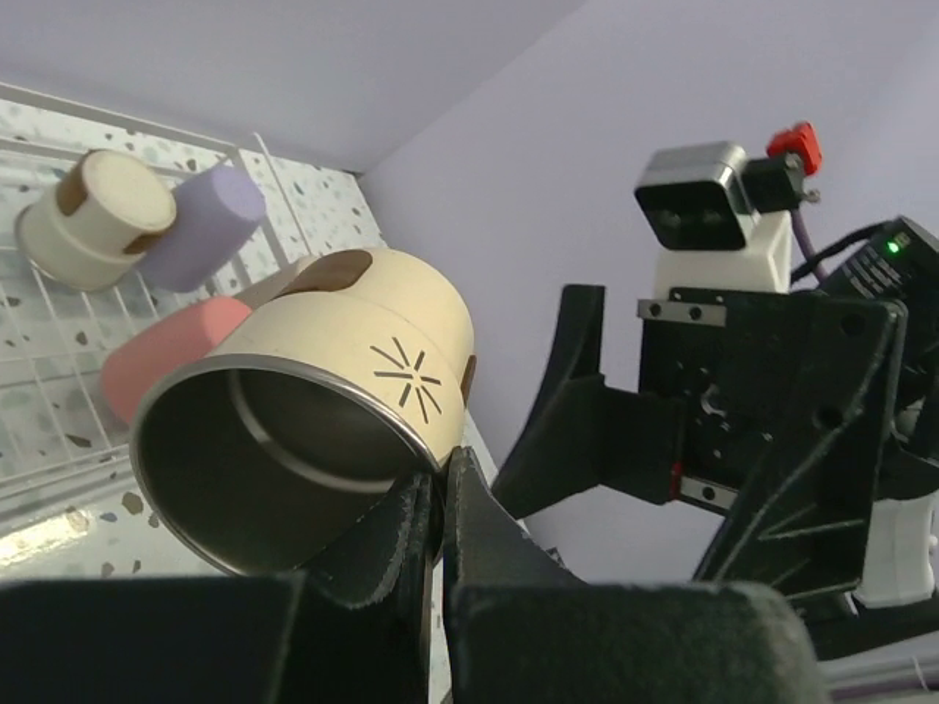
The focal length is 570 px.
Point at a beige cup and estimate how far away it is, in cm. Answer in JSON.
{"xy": [90, 228], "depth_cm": 38.9}
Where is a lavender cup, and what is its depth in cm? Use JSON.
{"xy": [220, 204], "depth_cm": 44.9}
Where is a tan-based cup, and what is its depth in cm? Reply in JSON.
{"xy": [266, 446], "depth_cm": 17.1}
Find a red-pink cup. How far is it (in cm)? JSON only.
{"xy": [178, 341], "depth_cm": 38.6}
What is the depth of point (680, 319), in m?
0.259
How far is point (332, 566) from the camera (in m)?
0.074
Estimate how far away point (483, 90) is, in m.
0.923
